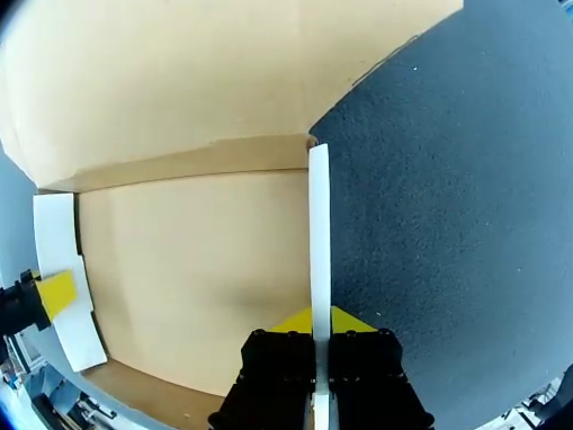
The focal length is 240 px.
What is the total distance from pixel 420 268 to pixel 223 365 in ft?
0.389

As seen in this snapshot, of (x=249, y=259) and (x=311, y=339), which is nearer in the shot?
(x=311, y=339)

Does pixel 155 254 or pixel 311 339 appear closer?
pixel 311 339

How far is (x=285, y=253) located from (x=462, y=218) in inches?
3.59

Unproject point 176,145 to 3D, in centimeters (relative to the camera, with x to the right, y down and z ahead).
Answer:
(-5.6, -3.4, 10.6)

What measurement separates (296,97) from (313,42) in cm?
3.5

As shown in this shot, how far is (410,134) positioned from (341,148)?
0.116 ft

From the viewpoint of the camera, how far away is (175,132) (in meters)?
0.106

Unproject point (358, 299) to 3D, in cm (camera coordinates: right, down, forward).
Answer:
(3.4, 4.1, 10.6)

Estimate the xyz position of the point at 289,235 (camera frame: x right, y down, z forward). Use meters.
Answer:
(0.001, 0.009, 0.102)

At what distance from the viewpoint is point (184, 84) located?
0.345 feet

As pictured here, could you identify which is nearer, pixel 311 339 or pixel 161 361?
pixel 311 339

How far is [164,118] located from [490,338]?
0.777ft

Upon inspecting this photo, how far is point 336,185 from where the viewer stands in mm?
104

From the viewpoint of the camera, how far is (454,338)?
10.0 cm

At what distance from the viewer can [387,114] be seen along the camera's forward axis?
9.9 centimetres

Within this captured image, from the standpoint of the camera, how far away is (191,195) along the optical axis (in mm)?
107

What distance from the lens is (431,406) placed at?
0.103 m

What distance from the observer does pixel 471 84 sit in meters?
0.091

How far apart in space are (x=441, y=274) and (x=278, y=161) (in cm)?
9.8

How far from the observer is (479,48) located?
87 mm
